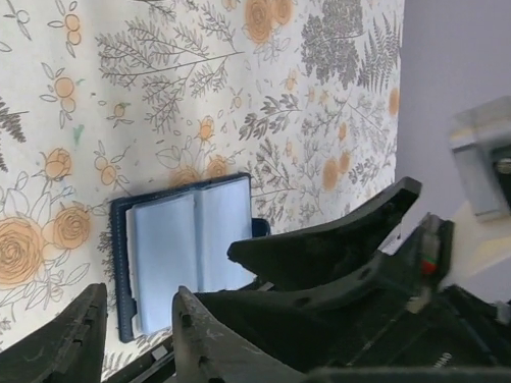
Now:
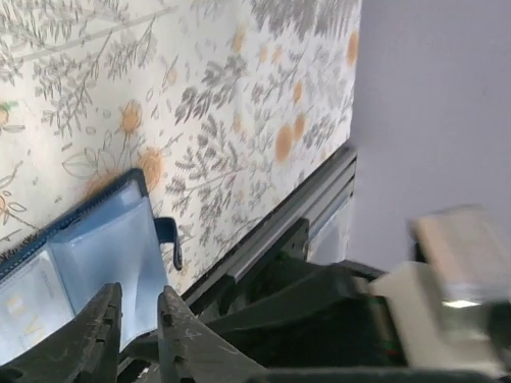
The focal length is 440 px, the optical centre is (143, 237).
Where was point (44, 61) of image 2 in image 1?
[150, 78]
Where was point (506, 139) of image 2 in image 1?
out of view
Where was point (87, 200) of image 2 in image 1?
[173, 185]
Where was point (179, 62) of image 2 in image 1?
[243, 92]
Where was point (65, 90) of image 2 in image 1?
[162, 100]
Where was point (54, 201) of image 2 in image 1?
[148, 180]
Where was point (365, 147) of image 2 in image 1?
hidden
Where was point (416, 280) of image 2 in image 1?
moved
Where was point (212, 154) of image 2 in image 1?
[268, 170]
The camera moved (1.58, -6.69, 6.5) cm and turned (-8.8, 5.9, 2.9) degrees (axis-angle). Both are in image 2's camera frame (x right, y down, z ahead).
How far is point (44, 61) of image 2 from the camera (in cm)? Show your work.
In image 1: (150, 78)
Lens distortion: small
Corrected for the turn = (150, 78) rotated by (8.8, -5.9, -2.9) degrees = (93, -4)
Shift in y = -4 − 61 = -65 px
Pixels from centre = -4 − 237 = -241 px
Depth = (focal length × move down − pixels from centre × move ahead) / shift = (440 × (-6.69) − (-241) × 6.5) / (-65) = (-2943.6 − (-1566.5)) / (-65) = -1377.1 / (-65) = 21.2 cm
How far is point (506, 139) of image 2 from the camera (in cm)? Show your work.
In image 1: out of view, so can't triangulate
Depth ≈ 54.3 cm
